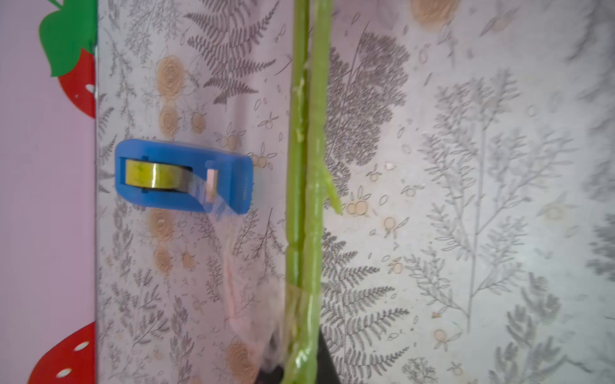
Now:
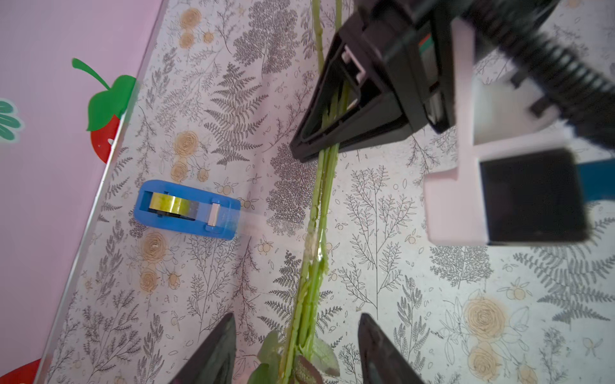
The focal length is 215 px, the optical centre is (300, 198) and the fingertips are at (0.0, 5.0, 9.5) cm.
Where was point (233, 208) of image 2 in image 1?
[240, 171]
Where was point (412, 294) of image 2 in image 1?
[539, 303]
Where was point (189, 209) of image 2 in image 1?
[177, 179]
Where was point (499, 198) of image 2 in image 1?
out of view
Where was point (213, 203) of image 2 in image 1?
[207, 168]
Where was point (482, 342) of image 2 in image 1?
out of view
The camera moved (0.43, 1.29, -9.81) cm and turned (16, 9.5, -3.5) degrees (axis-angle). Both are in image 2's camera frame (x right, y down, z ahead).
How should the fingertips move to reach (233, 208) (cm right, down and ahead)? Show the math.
Match in image 1: (240, 171)
Lens distortion: small
Without the rotation = (240, 171) rotated by (-16, -9.5, 3.5) degrees = (199, 227)
Disparity in x = 199 − 233 = -34 px
Pixels from centre = 199 − 300 = -101 px
Depth = (focal length × move right − pixels from centre × move ahead) / disparity = (215 × 0.43 − (-101) × (-9.81)) / (-34) = (92.45 − 990.81) / (-34) = -898.36 / (-34) = 26.4 cm
Right of the camera ≈ -8.3 cm
Down from the camera ≈ 1.0 cm
From the fingertips = (right, down, depth) − fingertips = (-8.3, 1.0, 26.4) − (0.0, 5.0, 9.5) = (-8.3, -4.0, 16.9) cm
If I closed now, would that point be between the fingertips? no
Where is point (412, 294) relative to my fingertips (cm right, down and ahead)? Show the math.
Match in image 1: (539, 303)
Lens distortion: small
Without the rotation = (539, 303) rotated by (-16, -9.5, 3.5) degrees = (498, 380)
Disparity in x = 498 − 412 = 86 px
Pixels from centre = 498 − 300 = 198 px
Depth = (focal length × move right − pixels from centre × move ahead) / disparity = (215 × 0.43 − 198 × (-9.81)) / 86 = (92.45 − (-1942.38)) / 86 = 2034.83 / 86 = 23.7 cm
Right of the camera ≈ 12.4 cm
Down from the camera ≈ 9.8 cm
From the fingertips = (right, down, depth) − fingertips = (12.4, 9.8, 23.7) − (0.0, 5.0, 9.5) = (12.4, 4.8, 14.2) cm
If I closed now, would that point be between the fingertips? no
